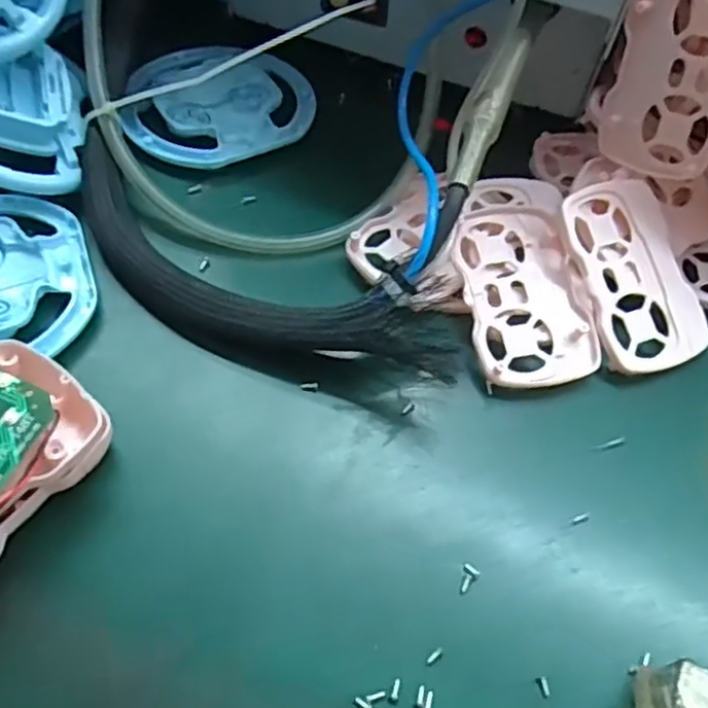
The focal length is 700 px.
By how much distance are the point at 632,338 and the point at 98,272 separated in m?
0.245

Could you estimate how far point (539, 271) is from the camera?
0.323m

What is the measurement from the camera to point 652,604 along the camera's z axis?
0.851ft

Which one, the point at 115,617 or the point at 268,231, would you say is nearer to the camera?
the point at 115,617

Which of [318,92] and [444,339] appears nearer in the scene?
[444,339]

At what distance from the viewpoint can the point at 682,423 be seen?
0.301 m

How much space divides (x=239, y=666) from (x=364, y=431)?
99 mm

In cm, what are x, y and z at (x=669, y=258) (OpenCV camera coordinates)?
(14.6, -4.4, 32.4)

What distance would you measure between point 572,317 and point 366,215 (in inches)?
4.38

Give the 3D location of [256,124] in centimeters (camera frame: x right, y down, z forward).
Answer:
(-5.2, -12.3, 37.7)

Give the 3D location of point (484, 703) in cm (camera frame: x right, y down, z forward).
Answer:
(4.3, 11.6, 23.4)

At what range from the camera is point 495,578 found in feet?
0.847

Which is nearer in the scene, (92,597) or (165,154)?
(92,597)

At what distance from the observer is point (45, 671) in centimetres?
23.5

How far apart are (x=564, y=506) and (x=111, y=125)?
0.885 ft

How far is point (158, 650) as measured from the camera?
24.6 centimetres

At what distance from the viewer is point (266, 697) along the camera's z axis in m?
0.236

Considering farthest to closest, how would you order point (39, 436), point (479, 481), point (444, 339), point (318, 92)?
1. point (318, 92)
2. point (444, 339)
3. point (479, 481)
4. point (39, 436)

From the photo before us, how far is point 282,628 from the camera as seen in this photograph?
0.249 metres

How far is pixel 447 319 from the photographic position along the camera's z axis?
12.78 inches

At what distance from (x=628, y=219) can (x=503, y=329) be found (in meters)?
0.081

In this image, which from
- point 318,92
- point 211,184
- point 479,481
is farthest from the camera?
point 318,92

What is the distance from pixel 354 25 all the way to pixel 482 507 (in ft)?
0.915
